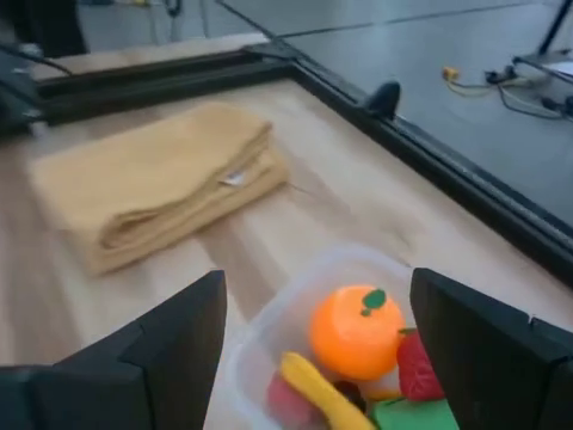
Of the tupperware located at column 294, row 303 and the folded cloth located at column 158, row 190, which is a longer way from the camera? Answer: The folded cloth
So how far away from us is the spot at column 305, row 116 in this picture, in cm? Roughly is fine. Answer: 46 centimeters
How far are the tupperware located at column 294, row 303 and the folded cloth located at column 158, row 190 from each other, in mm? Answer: 148 millimeters
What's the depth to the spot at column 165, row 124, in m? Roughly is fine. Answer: 0.37 meters
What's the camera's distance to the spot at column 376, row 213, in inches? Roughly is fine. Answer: 13 inches
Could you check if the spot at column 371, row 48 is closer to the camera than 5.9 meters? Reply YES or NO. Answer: YES
